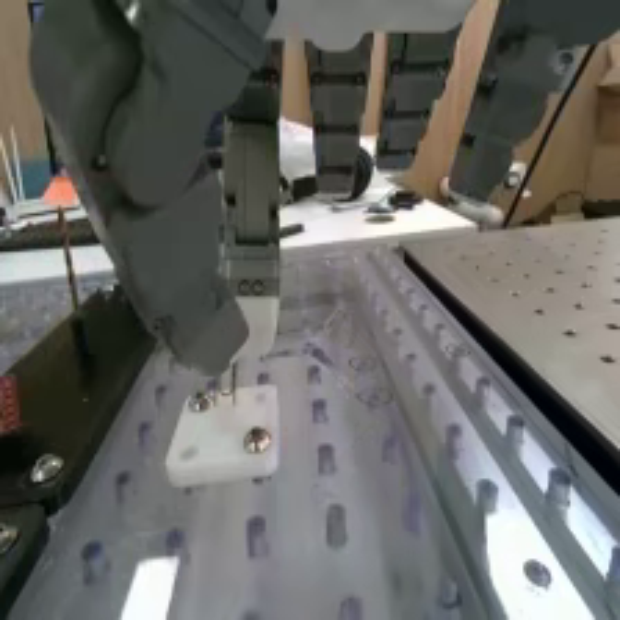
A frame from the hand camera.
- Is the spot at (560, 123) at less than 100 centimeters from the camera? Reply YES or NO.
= NO
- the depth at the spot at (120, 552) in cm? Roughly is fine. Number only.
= 11
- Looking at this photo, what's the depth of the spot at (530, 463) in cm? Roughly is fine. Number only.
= 13
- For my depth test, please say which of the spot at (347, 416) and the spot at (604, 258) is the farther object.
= spot at (604, 258)
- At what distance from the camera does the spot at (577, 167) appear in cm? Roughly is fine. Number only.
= 277
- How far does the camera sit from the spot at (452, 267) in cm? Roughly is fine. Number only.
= 30
